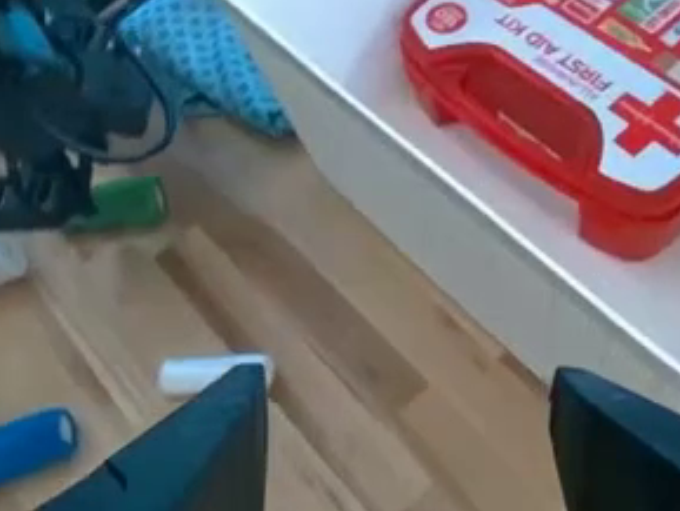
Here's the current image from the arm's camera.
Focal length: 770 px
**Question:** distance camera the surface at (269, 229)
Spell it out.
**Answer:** sixty centimetres

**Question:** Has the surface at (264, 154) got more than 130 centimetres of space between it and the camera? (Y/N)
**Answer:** N

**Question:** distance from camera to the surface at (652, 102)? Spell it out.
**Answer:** forty-seven centimetres

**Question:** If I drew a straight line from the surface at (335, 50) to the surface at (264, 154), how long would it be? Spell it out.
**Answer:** thirteen centimetres

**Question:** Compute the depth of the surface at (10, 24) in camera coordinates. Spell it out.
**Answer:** forty-two centimetres

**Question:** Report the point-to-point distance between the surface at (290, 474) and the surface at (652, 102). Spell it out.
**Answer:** thirty-three centimetres

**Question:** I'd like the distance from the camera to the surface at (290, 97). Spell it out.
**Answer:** forty-six centimetres

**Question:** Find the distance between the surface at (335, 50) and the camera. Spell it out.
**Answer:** fifty-four centimetres

